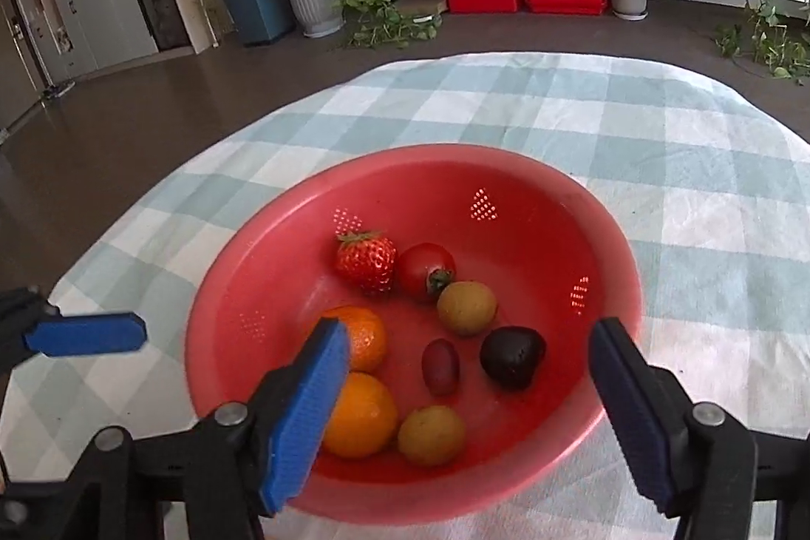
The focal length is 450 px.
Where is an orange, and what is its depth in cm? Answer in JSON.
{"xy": [364, 418], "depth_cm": 15.4}
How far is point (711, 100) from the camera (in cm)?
35.2
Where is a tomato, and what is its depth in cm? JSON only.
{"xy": [426, 268], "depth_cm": 22.4}
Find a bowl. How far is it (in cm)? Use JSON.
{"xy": [521, 227], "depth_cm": 23.0}
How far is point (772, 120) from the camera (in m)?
0.324
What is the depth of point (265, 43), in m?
2.307
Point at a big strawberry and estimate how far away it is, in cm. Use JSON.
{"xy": [364, 261], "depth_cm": 22.4}
